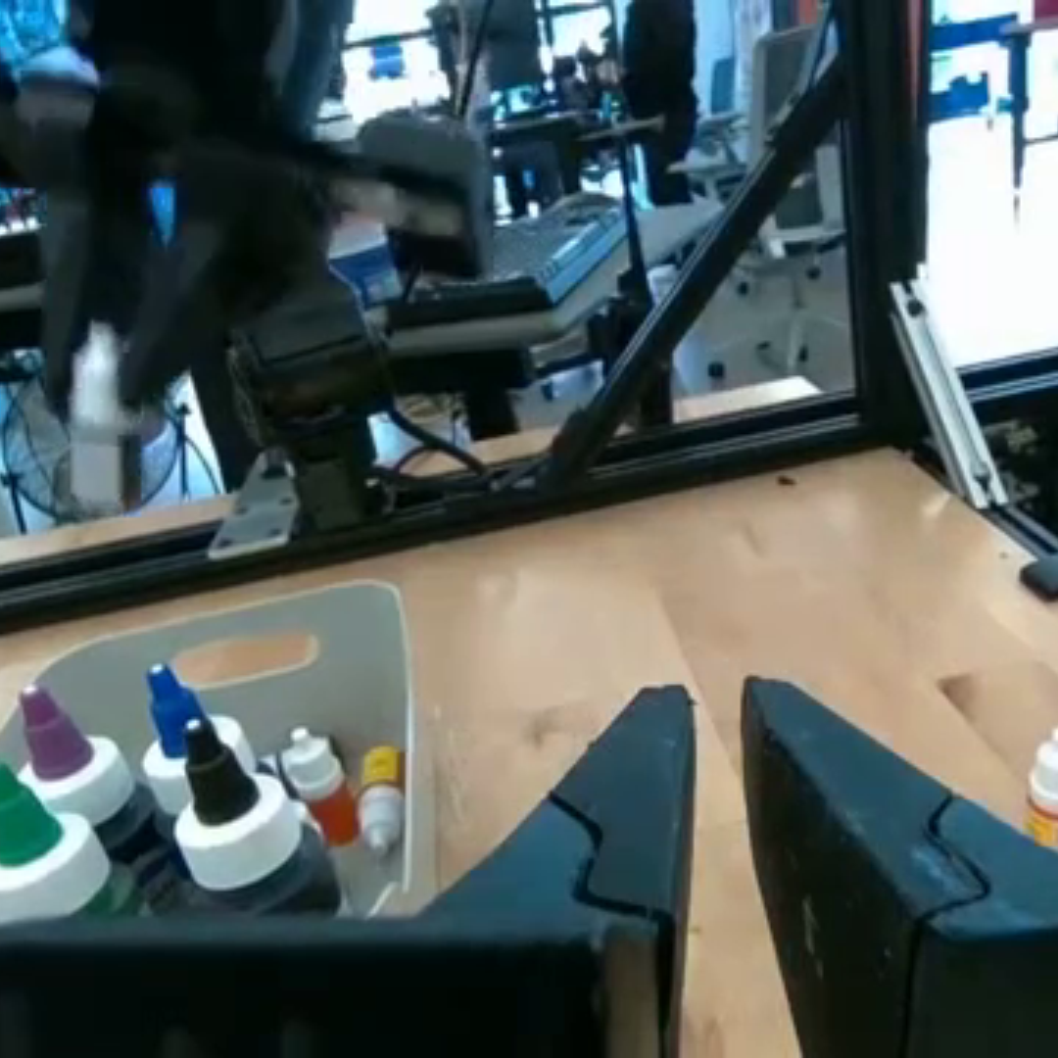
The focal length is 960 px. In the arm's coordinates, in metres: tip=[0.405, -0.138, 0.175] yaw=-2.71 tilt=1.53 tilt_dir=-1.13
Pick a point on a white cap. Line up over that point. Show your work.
White cap: pixel (39, 891)
Spot straight below the gripper: below the picture
Error right in the picture: about -0.161 m
Error up in the picture: about 0.081 m
Picture right, in the arm's axes = (cos(yaw), sin(yaw)) = (cos(-2.71), sin(-2.71)) = (-0.908, -0.418)
Picture up, in the arm's axes = (-sin(yaw), cos(yaw)) = (0.418, -0.908)
Move = error right * picture right + error up * picture up = -0.161 * (-0.908, -0.418) + 0.081 * (0.418, -0.908) = (0.180, -0.006) m
Goal = tip + move = (0.405, -0.138) + (0.180, -0.006) = (0.585, -0.144) m
Distance to move = sqrt(0.180^2 + (-0.006)^2) = 0.180 m
Already lined up (within 0.02 m)? 0.180 >= 0.02, so no
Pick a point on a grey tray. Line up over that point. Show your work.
Grey tray: pixel (339, 695)
Spot straight below the gripper: below the picture
Error right in the picture: about -0.144 m
Error up in the picture: about 0.241 m
Picture right, in the arm's axes = (cos(yaw), sin(yaw)) = (cos(-2.71), sin(-2.71)) = (-0.908, -0.418)
Picture up, in the arm's axes = (-sin(yaw), cos(yaw)) = (0.418, -0.908)
Move = error right * picture right + error up * picture up = -0.144 * (-0.908, -0.418) + 0.241 * (0.418, -0.908) = (0.231, -0.159) m
Goal = tip + move = (0.405, -0.138) + (0.231, -0.159) = (0.636, -0.297) m
Distance to move = sqrt(0.231^2 + (-0.159)^2) = 0.280 m
Already lined up (within 0.02 m)? 0.280 >= 0.02, so no
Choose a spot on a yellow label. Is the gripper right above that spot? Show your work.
Yellow label: pixel (386, 759)
Spot straight below the gripper: below the picture
Error right in the picture: about -0.121 m
Error up in the picture: about 0.212 m
Picture right, in the arm's axes = (cos(yaw), sin(yaw)) = (cos(-2.71), sin(-2.71)) = (-0.908, -0.418)
Picture up, in the arm's axes = (-sin(yaw), cos(yaw)) = (0.418, -0.908)
Move = error right * picture right + error up * picture up = -0.121 * (-0.908, -0.418) + 0.212 * (0.418, -0.908) = (0.198, -0.142) m
Goal = tip + move = (0.405, -0.138) + (0.198, -0.142) = (0.603, -0.280) m
Distance to move = sqrt(0.198^2 + (-0.142)^2) = 0.244 m
Lined up (within 0.02 m)? 0.244 >= 0.02, so no
